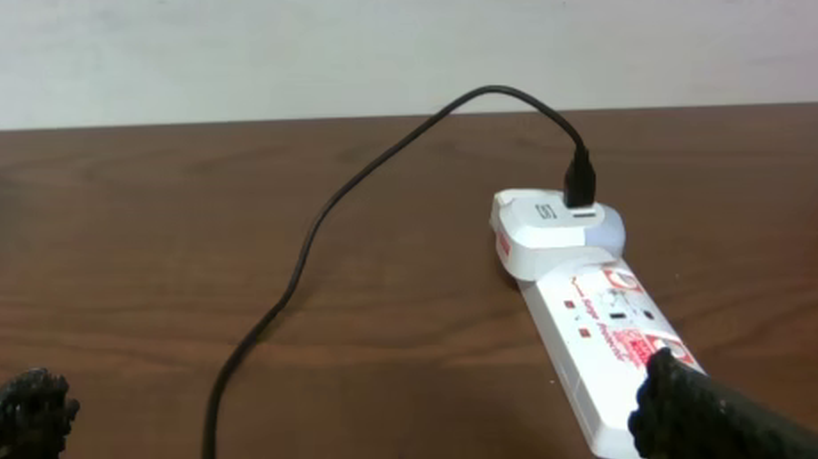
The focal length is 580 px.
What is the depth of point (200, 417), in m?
0.29
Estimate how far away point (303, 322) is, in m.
0.35
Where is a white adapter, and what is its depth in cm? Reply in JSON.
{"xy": [603, 326], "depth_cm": 30.0}
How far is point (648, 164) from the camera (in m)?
0.50
